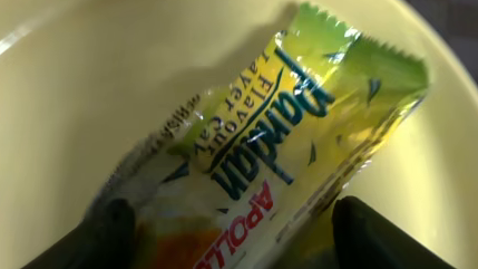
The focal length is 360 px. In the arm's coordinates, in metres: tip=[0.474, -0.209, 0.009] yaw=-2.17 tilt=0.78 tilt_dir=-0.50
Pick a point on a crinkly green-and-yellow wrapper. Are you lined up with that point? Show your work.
Crinkly green-and-yellow wrapper: at (256, 150)
Going straight down, the gripper lands at: (227, 217)
Gap right in the image ≈ 0.009 m
Gap up in the image ≈ 0.017 m
Image right, in the arm's axes = (cos(yaw), sin(yaw)) = (cos(-2.17), sin(-2.17)) = (-0.564, -0.826)
Image up, in the arm's axes = (-sin(yaw), cos(yaw)) = (0.826, -0.564)
Move = gap right × image right + gap up × image up = 0.009 × (-0.564, -0.826) + 0.017 × (0.826, -0.564) = (0.009, -0.017) m
Goal = tip + move = (0.474, -0.209) + (0.009, -0.017) = (0.483, -0.226) m
Length of the move = √(0.009² + (-0.017)²) = 0.019 m
Lined up (within 0.02 m)? 0.019 < 0.02, so yes
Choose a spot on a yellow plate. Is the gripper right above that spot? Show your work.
Yellow plate: at (120, 19)
Going straight down, the gripper lands at: (227, 217)
Gap right in the image ≈ -0.036 m
Gap up in the image ≈ 0.062 m
Image right, in the arm's axes = (cos(yaw), sin(yaw)) = (cos(-2.17), sin(-2.17)) = (-0.564, -0.826)
Image up, in the arm's axes = (-sin(yaw), cos(yaw)) = (0.826, -0.564)
Move = gap right × image right + gap up × image up = -0.036 × (-0.564, -0.826) + 0.062 × (0.826, -0.564) = (0.072, -0.005) m
Goal = tip + move = (0.474, -0.209) + (0.072, -0.005) = (0.546, -0.214) m
Length of the move = √(0.072² + (-0.005)²) = 0.072 m
Lined up (within 0.02 m)? 0.072 ≥ 0.02, so no
